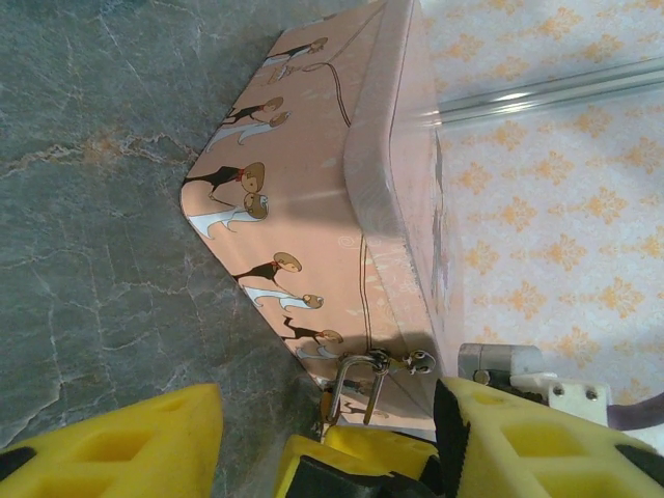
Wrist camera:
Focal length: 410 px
Relative to the camera, the surface at (455,143) is deeper than the surface at (249,44) by 51.6 centimeters.
Seen from the camera, the surface at (202,102) lies at a depth of 18.1 centimeters.
Weighing the surface at (629,106) against the surface at (199,192) for camera distance, the nearer is the surface at (199,192).
The straight-line distance between the surface at (202,102) and the surface at (548,309) is 60.8 centimeters.
Checking the surface at (556,402) against the surface at (548,309), the one with less depth is the surface at (556,402).
